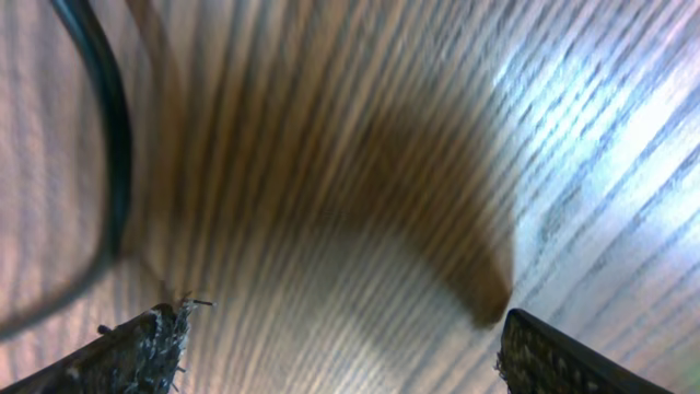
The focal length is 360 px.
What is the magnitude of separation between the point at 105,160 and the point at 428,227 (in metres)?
0.07

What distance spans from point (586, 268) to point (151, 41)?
11.3 cm

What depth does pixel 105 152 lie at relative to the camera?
3.03 inches

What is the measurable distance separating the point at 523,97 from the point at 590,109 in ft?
0.05

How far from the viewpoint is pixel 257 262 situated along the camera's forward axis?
91mm

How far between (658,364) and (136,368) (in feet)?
0.48

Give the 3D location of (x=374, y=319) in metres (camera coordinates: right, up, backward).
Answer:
(0.008, -0.035, -0.101)

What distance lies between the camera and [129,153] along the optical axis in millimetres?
77

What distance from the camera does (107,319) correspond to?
10.3 centimetres

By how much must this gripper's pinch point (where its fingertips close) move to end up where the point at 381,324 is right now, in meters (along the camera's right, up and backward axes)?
(0.010, -0.002, -0.007)

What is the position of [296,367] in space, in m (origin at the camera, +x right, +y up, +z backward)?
(-0.016, -0.054, -0.112)

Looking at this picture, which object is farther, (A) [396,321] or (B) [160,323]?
(A) [396,321]

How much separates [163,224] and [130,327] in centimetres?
2.4

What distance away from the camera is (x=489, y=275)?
0.304ft

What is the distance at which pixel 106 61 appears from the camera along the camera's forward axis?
6.7 centimetres

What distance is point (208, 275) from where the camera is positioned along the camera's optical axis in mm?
94

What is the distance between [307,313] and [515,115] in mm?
73

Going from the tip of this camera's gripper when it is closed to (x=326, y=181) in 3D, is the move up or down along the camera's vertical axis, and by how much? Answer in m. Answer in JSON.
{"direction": "up", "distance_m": 0.038}

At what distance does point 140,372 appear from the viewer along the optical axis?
7.3 cm

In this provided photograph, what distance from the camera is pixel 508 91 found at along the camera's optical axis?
7.0cm

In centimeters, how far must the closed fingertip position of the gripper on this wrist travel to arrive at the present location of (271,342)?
2.7

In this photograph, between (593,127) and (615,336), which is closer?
(593,127)

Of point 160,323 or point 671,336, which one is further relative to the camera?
point 671,336

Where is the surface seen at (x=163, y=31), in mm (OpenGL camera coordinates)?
(-34, 30, -65)

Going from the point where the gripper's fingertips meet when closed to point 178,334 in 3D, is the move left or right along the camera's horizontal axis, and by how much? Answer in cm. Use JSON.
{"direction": "left", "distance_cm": 4.3}
